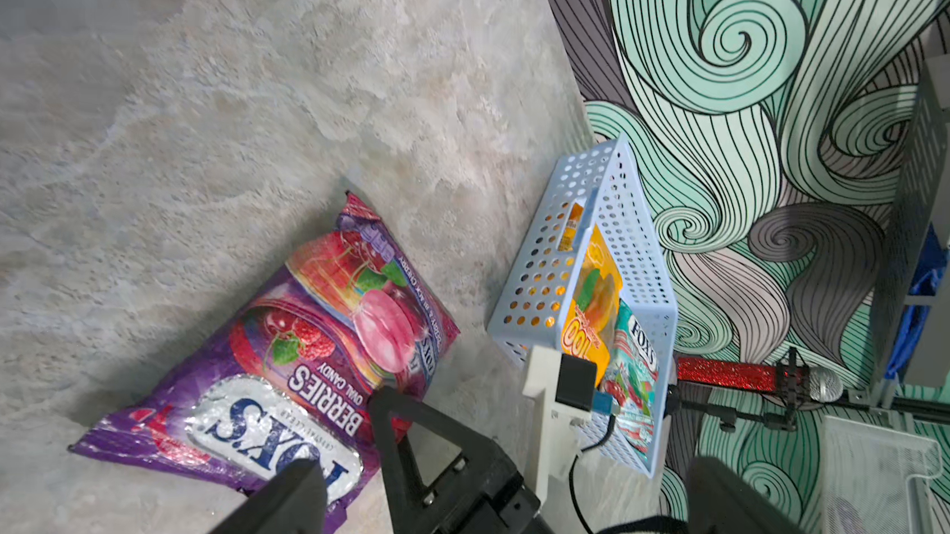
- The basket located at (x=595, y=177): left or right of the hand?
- Right.
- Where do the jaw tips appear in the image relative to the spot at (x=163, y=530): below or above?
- Above.
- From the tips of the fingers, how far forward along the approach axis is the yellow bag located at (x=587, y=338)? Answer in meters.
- ~0.250 m.
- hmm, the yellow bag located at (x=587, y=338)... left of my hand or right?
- Right.
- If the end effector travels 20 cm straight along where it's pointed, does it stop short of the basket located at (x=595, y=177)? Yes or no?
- Yes.
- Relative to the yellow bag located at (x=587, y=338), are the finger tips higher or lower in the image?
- Lower.
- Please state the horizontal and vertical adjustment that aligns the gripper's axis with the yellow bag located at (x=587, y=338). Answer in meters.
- Right: 0.085 m / down: 0.154 m.
